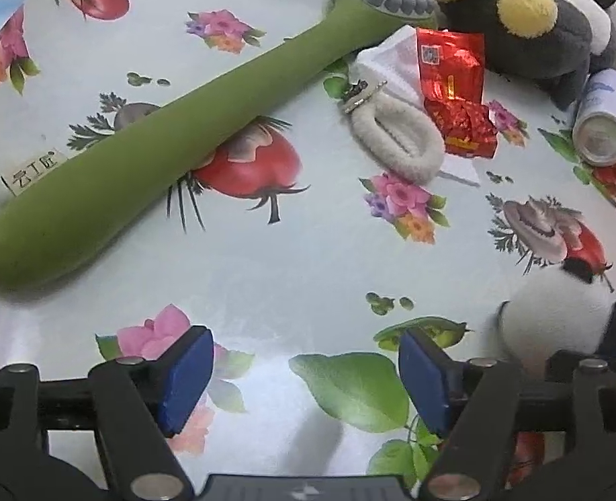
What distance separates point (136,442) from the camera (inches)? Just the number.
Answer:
2.7
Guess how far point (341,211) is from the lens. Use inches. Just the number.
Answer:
10.4
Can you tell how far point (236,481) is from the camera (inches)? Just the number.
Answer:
2.4
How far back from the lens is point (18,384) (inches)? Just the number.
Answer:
3.2
